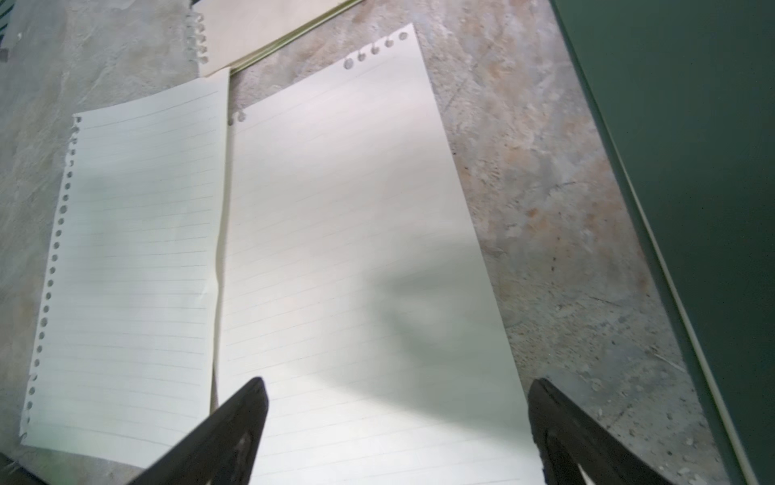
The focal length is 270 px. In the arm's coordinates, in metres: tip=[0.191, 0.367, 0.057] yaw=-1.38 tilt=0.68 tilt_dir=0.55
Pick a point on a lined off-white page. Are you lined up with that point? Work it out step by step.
Lined off-white page: pixel (122, 352)
Going straight down, the gripper lands at: (421, 359)
Gap right in the picture ≈ -0.218 m
Gap up in the picture ≈ -0.011 m, ignoring height (the point only appears above the landing spot because of the viewpoint)
Picture right, in the arm's axes = (cos(yaw), sin(yaw)) = (cos(-1.38), sin(-1.38)) = (0.190, -0.982)
Picture up, in the arm's axes = (-sin(yaw), cos(yaw)) = (0.982, 0.190)
Move = gap right × picture right + gap up × picture up = -0.218 × (0.190, -0.982) + (-0.011) × (0.982, 0.190) = (-0.052, 0.212) m
Target = tip + move = (0.191, 0.367) + (-0.052, 0.212) = (0.139, 0.579) m
Distance to move = √((-0.052)² + 0.212²) = 0.218 m
Lined up (within 0.02 m)? 0.218 ≥ 0.02, so no
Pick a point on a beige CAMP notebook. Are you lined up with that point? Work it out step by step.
Beige CAMP notebook: pixel (240, 29)
Going straight down, the gripper lands at: (421, 359)
Gap right in the picture ≈ -0.139 m
Gap up in the picture ≈ 0.217 m
Picture right, in the arm's axes = (cos(yaw), sin(yaw)) = (cos(-1.38), sin(-1.38)) = (0.190, -0.982)
Picture up, in the arm's axes = (-sin(yaw), cos(yaw)) = (0.982, 0.190)
Move = gap right × picture right + gap up × picture up = -0.139 × (0.190, -0.982) + 0.217 × (0.982, 0.190) = (0.187, 0.178) m
Target = tip + move = (0.191, 0.367) + (0.187, 0.178) = (0.378, 0.545) m
Distance to move = √(0.187² + 0.178²) = 0.258 m
Lined up (within 0.02 m)? 0.258 ≥ 0.02, so no
